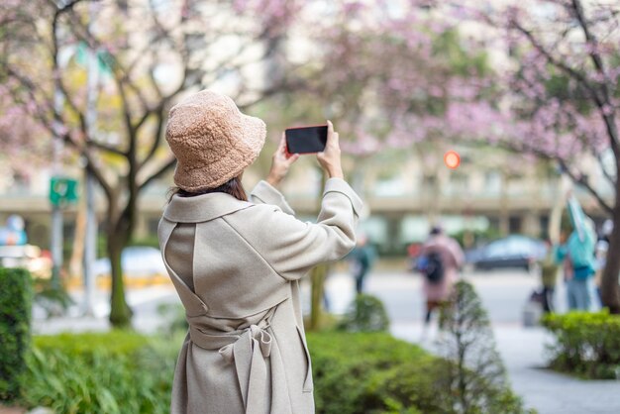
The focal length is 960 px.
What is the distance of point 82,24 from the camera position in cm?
1190

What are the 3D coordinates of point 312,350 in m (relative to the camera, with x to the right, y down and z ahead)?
(0.02, 1.12, 7.48)

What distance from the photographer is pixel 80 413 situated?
20.8ft

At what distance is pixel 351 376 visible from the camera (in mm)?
7109

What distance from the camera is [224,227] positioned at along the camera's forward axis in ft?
10.1

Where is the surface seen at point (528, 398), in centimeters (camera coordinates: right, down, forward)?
(173, 152, 762)

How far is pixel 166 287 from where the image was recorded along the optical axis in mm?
31672

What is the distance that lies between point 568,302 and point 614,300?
3.31 metres

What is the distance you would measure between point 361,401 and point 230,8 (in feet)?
25.9

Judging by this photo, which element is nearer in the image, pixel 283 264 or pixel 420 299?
pixel 283 264

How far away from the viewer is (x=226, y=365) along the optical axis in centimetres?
313

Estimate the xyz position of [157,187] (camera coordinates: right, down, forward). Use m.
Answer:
(-9.04, -1.15, 57.09)

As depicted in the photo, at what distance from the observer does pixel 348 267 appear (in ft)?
137

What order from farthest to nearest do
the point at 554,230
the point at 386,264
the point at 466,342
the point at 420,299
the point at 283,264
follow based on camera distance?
the point at 386,264 > the point at 554,230 > the point at 420,299 > the point at 466,342 > the point at 283,264

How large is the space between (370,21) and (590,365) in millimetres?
8629

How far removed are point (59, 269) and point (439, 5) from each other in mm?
11989

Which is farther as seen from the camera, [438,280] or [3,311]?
[438,280]

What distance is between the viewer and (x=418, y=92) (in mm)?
17875

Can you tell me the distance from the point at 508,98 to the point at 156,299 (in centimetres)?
1499

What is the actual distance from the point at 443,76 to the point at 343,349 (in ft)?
32.0

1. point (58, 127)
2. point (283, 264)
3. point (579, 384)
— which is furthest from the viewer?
point (58, 127)

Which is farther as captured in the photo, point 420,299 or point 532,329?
point 420,299

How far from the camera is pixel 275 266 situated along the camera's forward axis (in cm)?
304
